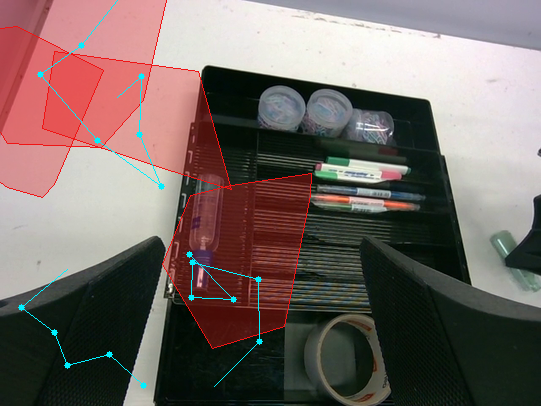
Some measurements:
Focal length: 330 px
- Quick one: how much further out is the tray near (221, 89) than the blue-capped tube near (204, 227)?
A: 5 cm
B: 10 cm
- B
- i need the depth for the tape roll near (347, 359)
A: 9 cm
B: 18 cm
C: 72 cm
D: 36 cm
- D
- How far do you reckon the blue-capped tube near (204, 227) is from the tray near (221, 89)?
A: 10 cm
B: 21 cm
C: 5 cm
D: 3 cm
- B
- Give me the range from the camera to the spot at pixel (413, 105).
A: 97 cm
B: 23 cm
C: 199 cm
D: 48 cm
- D
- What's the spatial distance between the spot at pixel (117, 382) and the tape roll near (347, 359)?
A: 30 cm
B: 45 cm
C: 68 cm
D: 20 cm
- A
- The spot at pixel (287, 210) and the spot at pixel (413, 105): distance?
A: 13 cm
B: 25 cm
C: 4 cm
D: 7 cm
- B
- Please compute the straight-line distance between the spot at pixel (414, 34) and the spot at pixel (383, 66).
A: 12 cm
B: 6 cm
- A
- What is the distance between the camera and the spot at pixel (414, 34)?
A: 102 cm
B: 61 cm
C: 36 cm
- B
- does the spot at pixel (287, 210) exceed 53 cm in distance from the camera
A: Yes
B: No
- B
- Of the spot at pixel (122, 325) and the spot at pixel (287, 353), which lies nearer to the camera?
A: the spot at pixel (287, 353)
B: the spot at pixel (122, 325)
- B
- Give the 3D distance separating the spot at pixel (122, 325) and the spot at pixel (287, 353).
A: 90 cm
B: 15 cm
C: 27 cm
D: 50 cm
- C
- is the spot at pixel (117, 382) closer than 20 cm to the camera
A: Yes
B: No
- A
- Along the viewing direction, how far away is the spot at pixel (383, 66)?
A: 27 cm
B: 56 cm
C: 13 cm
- B
